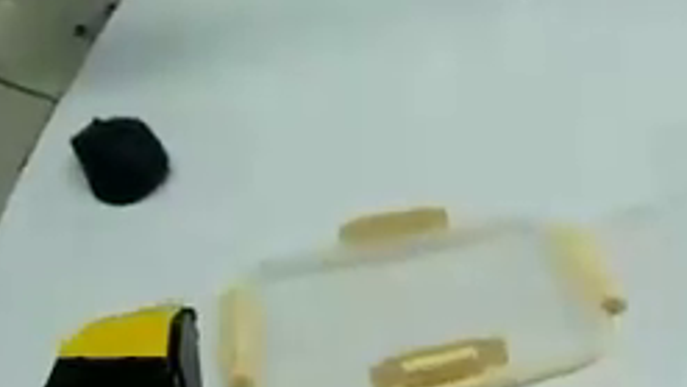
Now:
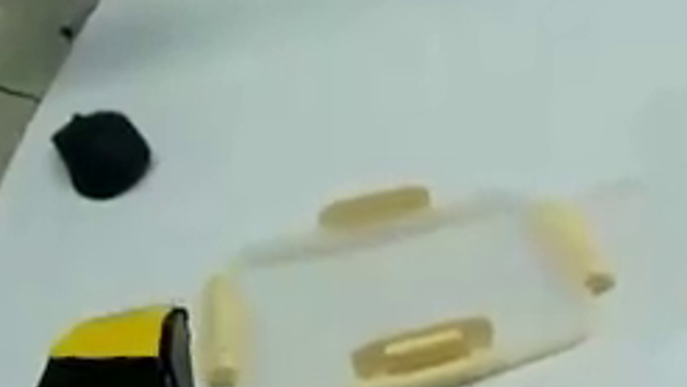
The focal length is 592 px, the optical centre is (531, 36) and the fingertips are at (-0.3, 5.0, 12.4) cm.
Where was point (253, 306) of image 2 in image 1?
[271, 317]
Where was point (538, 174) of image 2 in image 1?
[553, 197]
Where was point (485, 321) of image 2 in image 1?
[500, 340]
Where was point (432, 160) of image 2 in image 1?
[449, 178]
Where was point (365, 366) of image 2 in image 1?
[383, 380]
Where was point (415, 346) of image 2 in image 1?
[432, 363]
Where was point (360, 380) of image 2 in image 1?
out of view
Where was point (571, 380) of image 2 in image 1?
out of view
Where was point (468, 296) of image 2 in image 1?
[484, 316]
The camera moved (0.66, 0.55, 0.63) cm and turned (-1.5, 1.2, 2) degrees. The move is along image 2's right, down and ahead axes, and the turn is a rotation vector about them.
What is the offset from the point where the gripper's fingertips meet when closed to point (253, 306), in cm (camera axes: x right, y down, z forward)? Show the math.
In image 1: (271, 317)
Lens distortion: too large to triangulate
Estimated depth ~ 25.4 cm
Right of the camera ~ -14.1 cm
Down from the camera ~ 13.7 cm
Offset = (right, down, depth) - fingertips = (-14.1, 13.7, 25.4) - (-0.3, 5.0, 12.4) = (-13.8, 8.7, 13.0) cm
Is that point where the fingertips would close? no
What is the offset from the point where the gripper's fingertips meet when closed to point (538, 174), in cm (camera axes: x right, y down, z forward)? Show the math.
In image 1: (553, 197)
Lens distortion: small
Without the rotation = (553, 197) rotated by (1.5, -1.2, -2) degrees = (546, 180)
Shift in x = 546 - 538 = 8 px, too small to triangulate
Estimated depth ~ 36.1 cm
Right of the camera = (x - centre x) * depth / focal length = (538 - 531) * 36.1 / 592 = 0.4 cm
Down from the camera = (y - centre y) * depth / focal length = (174 - 36) * 36.1 / 592 = 8.4 cm
Offset = (right, down, depth) - fingertips = (0.4, 8.4, 36.1) - (-0.3, 5.0, 12.4) = (0.7, 3.4, 23.7) cm
Is that point where the fingertips would close? no
